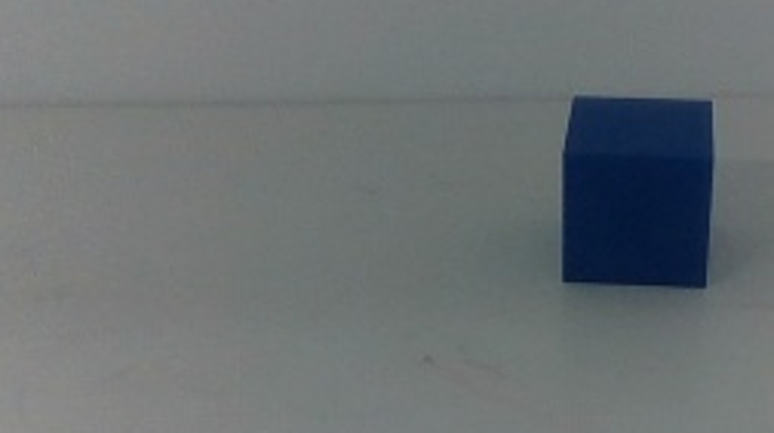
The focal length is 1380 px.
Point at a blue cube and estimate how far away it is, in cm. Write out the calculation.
Pixel: (640, 139)
Edges: (637, 99), (637, 284)
Apparent size = 284 - 99 = 185 px
Physical size ≈ 6.8 cm
Distance = focal length * physical size / apparent size = 1380 * 6.8 / 185 = 50.7 cm
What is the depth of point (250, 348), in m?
0.459
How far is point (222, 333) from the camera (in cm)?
46.7
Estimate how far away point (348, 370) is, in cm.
44.6
